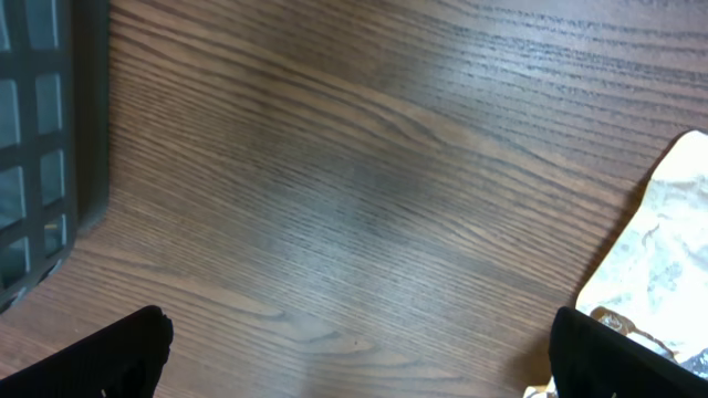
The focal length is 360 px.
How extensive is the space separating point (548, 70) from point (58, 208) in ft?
0.816

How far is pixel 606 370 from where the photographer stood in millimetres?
69

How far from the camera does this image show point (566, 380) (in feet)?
0.270

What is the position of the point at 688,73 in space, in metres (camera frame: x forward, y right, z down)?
(0.161, 0.151, -0.057)

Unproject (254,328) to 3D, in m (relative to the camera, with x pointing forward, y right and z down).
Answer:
(0.251, -0.070, 0.090)

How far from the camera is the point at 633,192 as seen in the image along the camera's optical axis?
7.18 inches

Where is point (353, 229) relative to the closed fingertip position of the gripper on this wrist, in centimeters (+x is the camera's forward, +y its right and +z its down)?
(11.8, 0.0, -1.7)

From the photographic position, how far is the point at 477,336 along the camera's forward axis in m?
0.227

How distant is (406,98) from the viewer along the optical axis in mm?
182

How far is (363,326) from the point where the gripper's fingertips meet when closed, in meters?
0.150

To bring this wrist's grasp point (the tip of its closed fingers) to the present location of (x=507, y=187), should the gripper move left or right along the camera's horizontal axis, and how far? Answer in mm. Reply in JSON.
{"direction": "right", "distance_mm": 82}

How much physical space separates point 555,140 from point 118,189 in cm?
25.6

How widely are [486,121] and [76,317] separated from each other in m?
0.325

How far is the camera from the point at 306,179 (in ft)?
0.674

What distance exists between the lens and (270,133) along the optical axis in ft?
0.651

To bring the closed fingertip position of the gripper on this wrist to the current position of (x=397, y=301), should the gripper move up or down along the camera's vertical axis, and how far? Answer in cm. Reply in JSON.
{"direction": "down", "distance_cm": 3.0}

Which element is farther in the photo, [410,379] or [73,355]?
[410,379]

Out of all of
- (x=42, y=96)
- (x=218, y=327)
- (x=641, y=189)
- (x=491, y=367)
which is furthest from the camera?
(x=218, y=327)

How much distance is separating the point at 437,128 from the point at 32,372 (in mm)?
171

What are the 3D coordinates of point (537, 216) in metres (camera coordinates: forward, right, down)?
(0.194, 0.099, 0.008)

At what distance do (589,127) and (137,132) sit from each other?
0.804 feet

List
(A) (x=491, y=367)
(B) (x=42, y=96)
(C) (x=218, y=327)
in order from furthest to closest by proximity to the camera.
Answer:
(C) (x=218, y=327)
(A) (x=491, y=367)
(B) (x=42, y=96)

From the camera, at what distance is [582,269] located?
0.660ft

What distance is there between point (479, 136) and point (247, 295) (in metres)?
0.177

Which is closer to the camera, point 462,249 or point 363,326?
point 462,249

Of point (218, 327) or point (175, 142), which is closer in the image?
point (175, 142)

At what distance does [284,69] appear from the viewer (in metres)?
0.185
